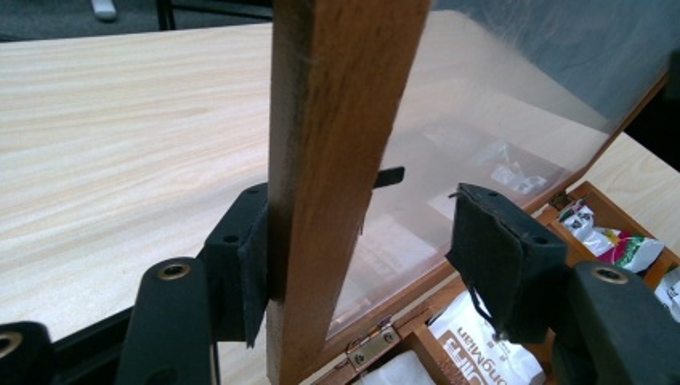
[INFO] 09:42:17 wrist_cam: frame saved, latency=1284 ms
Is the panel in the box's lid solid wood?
No, the lid's panel is see-through, and only its frame looks like wood.
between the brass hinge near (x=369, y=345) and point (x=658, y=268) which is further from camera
point (x=658, y=268)
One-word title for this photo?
Gripper
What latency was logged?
The logged latency was 1284 ms.
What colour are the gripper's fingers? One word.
Black
